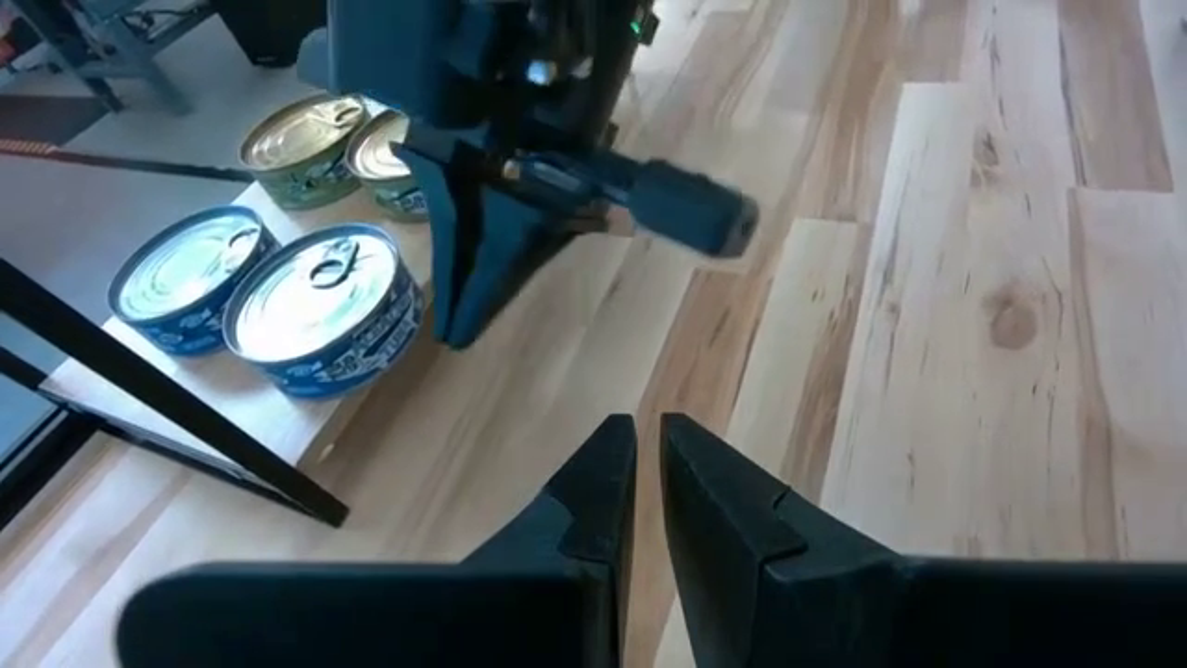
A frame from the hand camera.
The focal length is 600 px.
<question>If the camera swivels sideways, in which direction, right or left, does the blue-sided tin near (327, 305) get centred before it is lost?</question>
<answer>Left</answer>
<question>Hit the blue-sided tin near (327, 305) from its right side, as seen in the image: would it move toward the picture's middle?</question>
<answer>No</answer>
